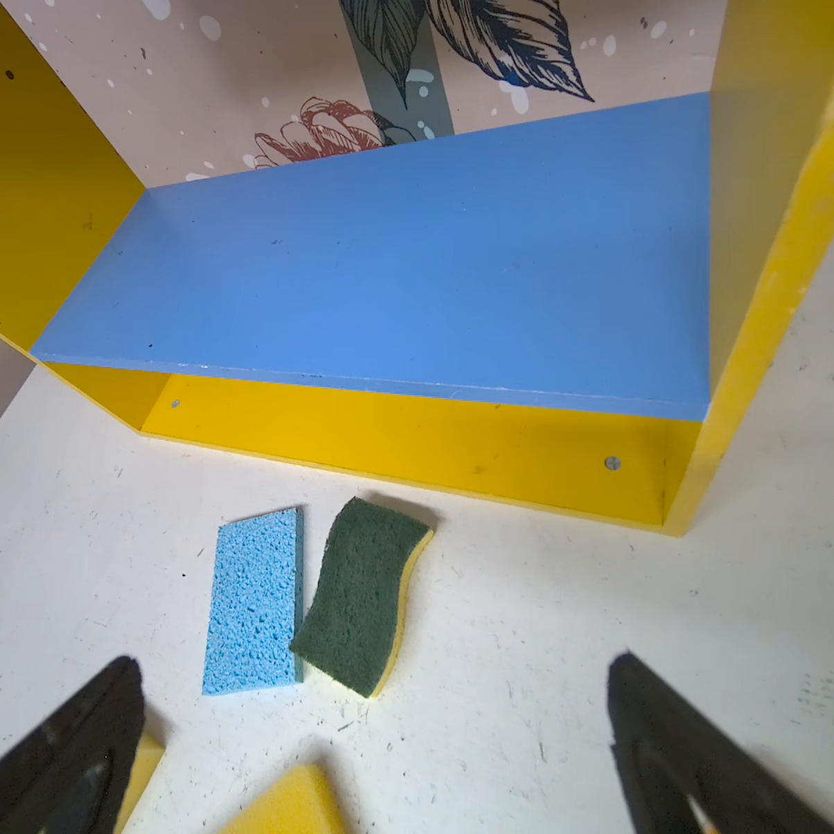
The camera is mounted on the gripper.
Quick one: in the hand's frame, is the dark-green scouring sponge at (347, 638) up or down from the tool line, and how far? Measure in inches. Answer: Down 6.9 in.
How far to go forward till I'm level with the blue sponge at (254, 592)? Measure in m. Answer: Approximately 0.202 m.
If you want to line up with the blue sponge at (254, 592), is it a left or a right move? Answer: Left.
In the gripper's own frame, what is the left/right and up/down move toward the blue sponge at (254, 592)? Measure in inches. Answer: Left 3.7 in, down 7.4 in.
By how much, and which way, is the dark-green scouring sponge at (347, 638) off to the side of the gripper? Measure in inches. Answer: Left 0.8 in.
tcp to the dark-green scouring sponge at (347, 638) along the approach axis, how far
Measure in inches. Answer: Approximately 6.0 in.
